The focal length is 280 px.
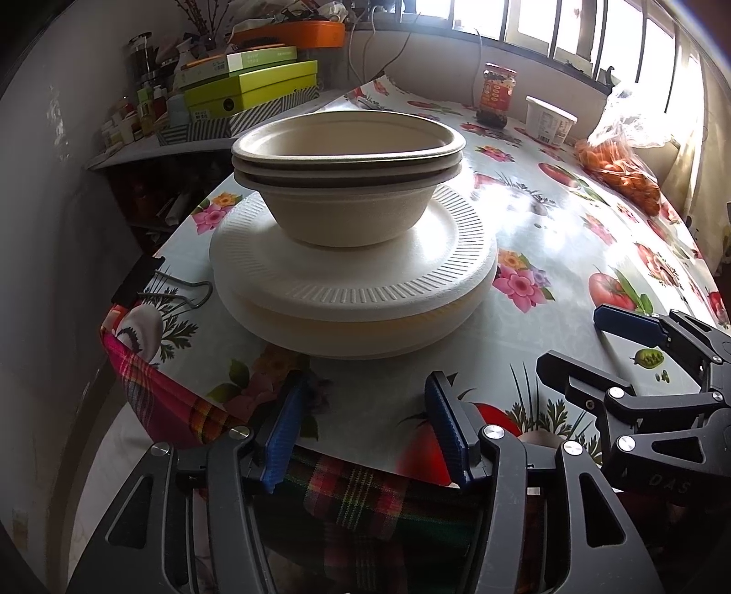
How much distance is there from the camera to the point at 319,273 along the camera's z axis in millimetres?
137

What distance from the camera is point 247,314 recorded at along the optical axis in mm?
119

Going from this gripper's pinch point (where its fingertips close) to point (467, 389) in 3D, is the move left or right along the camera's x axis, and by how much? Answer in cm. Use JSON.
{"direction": "right", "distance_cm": 5.1}

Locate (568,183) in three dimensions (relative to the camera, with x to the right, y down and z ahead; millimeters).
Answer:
(296, -179, 297)

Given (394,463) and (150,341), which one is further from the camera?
(150,341)

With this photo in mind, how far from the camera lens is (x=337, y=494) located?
97 millimetres

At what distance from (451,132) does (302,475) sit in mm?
197

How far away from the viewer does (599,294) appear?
16.7 cm

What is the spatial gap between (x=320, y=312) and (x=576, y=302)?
0.587 feet

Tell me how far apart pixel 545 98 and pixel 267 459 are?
885 millimetres

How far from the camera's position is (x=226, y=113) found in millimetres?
363

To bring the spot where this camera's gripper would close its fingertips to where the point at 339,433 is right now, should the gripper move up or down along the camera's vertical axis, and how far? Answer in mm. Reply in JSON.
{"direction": "down", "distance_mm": 20}

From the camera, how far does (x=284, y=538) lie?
3.39 inches

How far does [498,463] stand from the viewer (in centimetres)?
6.0

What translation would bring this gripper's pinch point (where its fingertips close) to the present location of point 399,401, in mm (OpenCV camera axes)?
(17, 8, -8)

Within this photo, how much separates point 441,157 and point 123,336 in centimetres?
21.6

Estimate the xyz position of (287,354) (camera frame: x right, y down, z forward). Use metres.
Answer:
(-0.038, 0.024, 0.137)

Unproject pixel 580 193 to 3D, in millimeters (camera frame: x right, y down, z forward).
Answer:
(301, -157, 281)

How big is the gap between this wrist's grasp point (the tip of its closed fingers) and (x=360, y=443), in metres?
0.031

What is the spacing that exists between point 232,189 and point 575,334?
0.308 meters

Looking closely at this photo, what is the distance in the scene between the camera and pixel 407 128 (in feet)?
0.554

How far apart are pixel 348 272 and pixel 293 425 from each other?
78 millimetres

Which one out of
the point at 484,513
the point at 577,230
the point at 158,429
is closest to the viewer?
the point at 484,513

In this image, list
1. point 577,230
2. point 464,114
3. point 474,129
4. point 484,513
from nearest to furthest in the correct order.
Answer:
point 484,513 < point 577,230 < point 474,129 < point 464,114

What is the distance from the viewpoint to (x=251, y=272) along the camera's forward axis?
0.127m

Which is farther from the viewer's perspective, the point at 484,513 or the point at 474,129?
the point at 474,129
